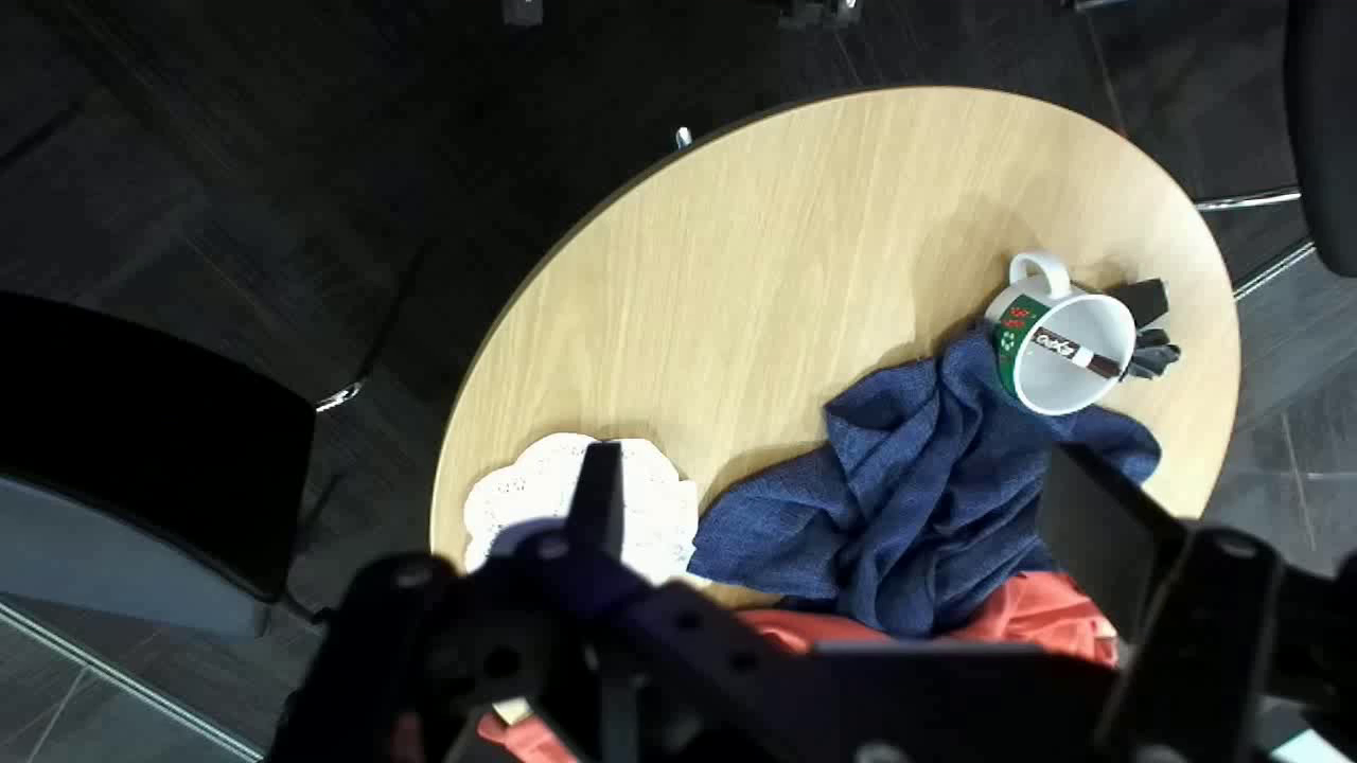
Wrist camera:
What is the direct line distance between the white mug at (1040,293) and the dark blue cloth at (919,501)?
~23.0 cm
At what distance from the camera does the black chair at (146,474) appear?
~66.1 cm
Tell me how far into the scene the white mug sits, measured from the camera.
~69.5 cm
